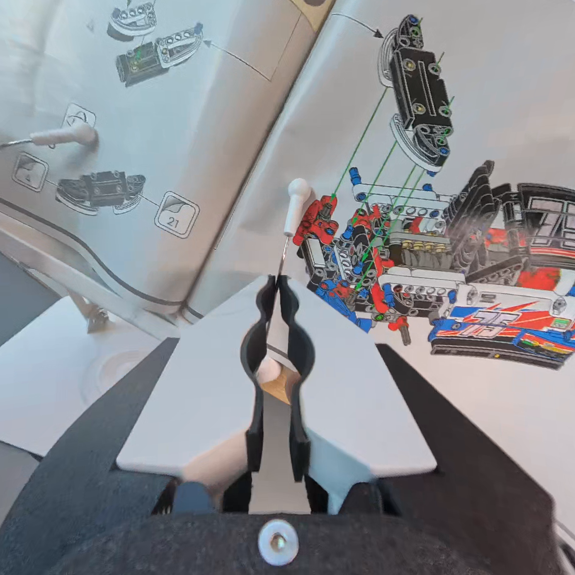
Can you see whether the point at (68,372) or the point at (309,134) is farther from the camera? Tell me briefly.
=> The point at (68,372) is the more distant one.
Not the pixel distance, the real one: how far is the point at (257,93) from the point at (68,372) (cm)? Tell me briefly.
=> About 28.2 centimeters, straight-line.
Looking at this photo, what's the depth of the point at (504,93) (cm)? Tell me briefly.
=> Estimated at 14.4 centimeters.
Quick one: depth of the point at (411,203) (cm)? Tell me briefly.
=> I'd estimate 15.3 centimeters.
please estimate depth for the point at (300,349)
Use cm. Tell me briefly.
=> Somewhere near 10.1 centimeters.
distance from camera to the point at (257,93) (cm)? Tell me briefly.
=> 14.4 centimeters, roughly.
Tell me if the point at (104,225) is nearer to the camera than 9 centimeters. (Y/N)
=> N
What distance separates the point at (300,349) from the point at (309,134) (cm)? Tell me briefly.
=> That's roughly 9.9 centimeters.
